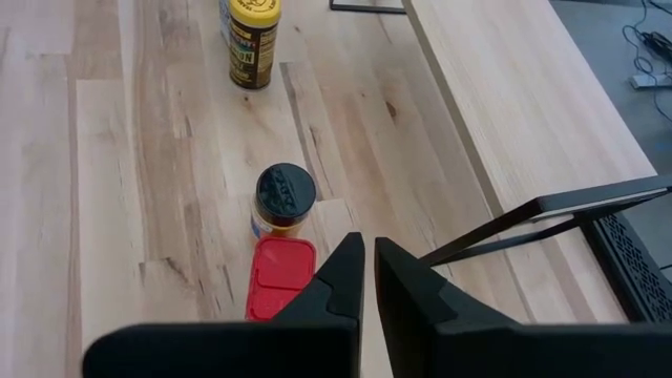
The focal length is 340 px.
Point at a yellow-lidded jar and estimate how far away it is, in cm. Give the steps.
Location: (255, 43)
Edge pixels: (230, 44), (274, 44)
Size in the image = 274 - 230 = 44 px
True size: about 4.7 cm
Distance = focal length * true size / size in the image = 340 * 4.7 / 44 = 36.3 cm
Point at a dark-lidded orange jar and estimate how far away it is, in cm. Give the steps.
Location: (286, 194)
Edge pixels: (281, 236), (287, 163)
Size in the image = sqrt((287 - 281)^2 + (236 - 163)^2) = 73 px
True size: about 5.8 cm
Distance = focal length * true size / size in the image = 340 * 5.8 / 73 = 27.0 cm
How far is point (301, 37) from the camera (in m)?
0.470
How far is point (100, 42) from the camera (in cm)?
38.4
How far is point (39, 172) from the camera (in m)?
0.315
